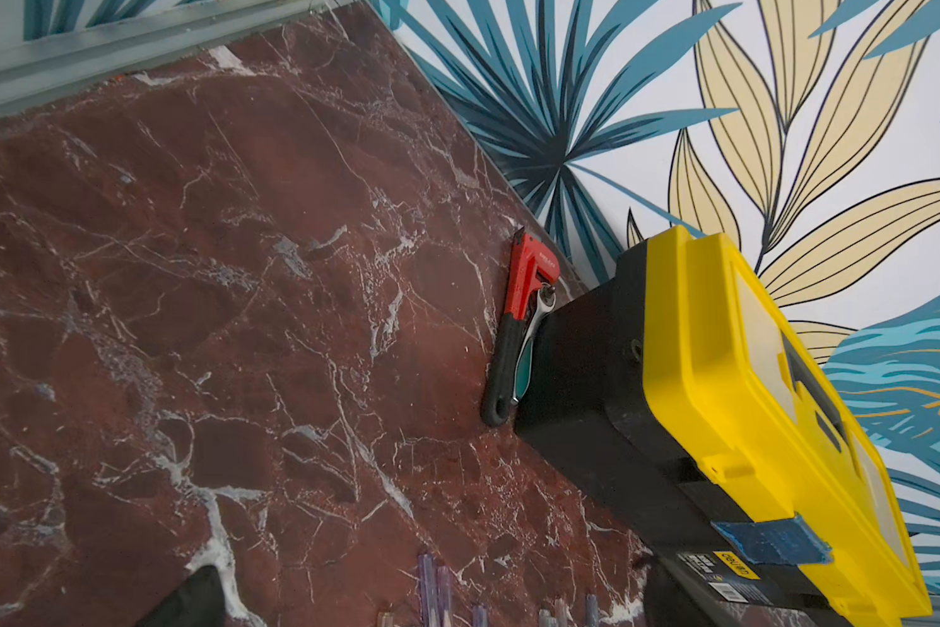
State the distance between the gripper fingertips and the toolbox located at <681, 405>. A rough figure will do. Around 220 mm.
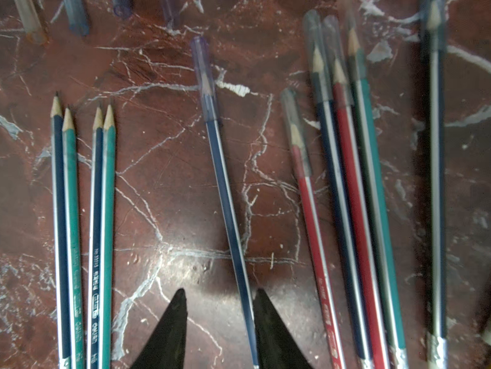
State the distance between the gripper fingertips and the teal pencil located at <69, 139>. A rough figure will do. Around 132 mm.
